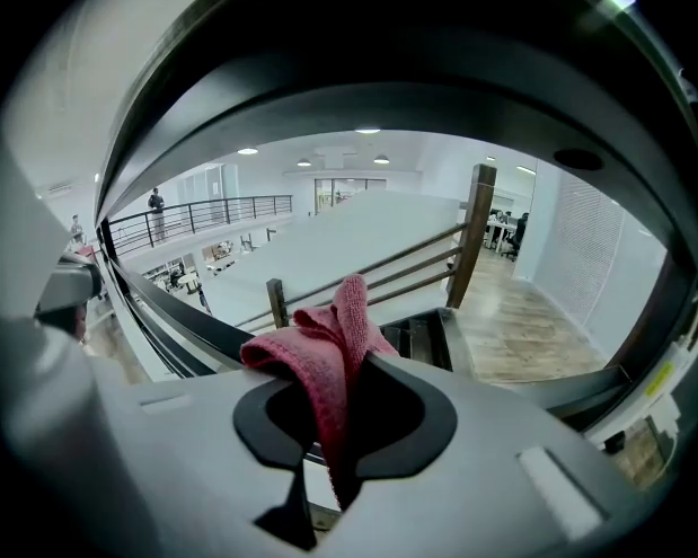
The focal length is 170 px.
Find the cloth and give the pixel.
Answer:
[332, 351]

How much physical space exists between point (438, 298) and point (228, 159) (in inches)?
225.36

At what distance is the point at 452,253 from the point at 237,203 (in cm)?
551.5

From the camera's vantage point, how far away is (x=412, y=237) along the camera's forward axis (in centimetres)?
121.7

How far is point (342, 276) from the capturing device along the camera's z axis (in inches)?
60.33

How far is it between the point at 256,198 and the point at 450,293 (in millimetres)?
5854

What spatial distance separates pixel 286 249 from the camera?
158.8 cm

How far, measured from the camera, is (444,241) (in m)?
1.152

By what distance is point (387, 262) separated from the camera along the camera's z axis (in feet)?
4.311

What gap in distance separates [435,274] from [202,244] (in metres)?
4.756

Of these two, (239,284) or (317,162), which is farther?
(317,162)

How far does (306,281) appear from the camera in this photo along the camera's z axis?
1.676 metres

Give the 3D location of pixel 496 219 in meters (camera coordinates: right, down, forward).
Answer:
(3.364, -1.336, 2.955)

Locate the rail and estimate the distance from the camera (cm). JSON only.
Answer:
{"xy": [416, 254], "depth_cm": 125.4}

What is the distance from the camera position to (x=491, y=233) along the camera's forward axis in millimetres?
3101

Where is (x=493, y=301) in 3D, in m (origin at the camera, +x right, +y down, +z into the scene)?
(1.391, 0.233, 1.326)

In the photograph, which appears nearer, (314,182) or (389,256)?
(389,256)

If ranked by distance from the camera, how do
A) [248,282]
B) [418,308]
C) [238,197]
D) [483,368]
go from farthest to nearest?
[238,197], [248,282], [418,308], [483,368]

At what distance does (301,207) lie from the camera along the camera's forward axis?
251.19 inches
